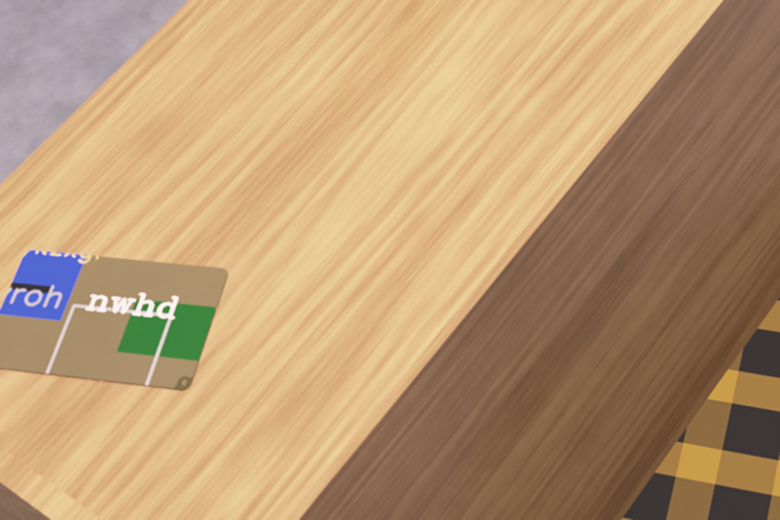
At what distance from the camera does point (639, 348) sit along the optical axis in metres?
0.734

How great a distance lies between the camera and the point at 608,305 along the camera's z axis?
67.5cm

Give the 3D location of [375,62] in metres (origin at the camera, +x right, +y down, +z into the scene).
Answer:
(-0.006, -0.081, 0.640)

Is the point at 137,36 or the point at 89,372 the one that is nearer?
the point at 89,372

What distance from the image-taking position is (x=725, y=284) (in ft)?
2.631

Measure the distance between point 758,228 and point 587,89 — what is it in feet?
0.751

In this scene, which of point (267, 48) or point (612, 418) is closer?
point (267, 48)

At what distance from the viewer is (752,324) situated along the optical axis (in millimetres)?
877

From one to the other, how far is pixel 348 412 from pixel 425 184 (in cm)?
10.3

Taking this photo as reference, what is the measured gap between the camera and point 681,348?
0.787m

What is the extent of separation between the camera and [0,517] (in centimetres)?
62.6

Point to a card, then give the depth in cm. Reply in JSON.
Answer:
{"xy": [109, 318], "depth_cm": 58.5}

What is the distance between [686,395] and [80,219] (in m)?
0.366

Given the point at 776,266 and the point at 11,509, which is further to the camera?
the point at 776,266

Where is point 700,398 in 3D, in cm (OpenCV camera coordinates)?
(17.2, 7.7, 85.6)

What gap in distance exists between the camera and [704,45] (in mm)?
634

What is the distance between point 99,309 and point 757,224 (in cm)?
37.0

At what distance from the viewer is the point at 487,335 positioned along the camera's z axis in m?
0.584
